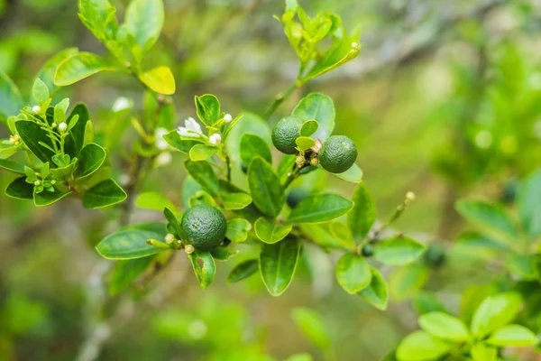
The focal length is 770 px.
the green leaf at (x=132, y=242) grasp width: 2 centimetres
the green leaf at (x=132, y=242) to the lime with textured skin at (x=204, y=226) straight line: 5 centimetres
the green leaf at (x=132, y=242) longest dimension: 4 centimetres
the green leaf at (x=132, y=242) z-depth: 45 centimetres
